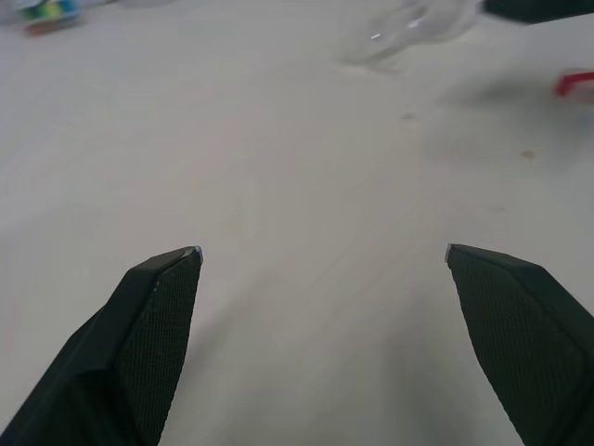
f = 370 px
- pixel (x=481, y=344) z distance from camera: 8 cm
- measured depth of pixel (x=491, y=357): 8 cm
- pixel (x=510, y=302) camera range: 7 cm
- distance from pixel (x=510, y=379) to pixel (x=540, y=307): 2 cm
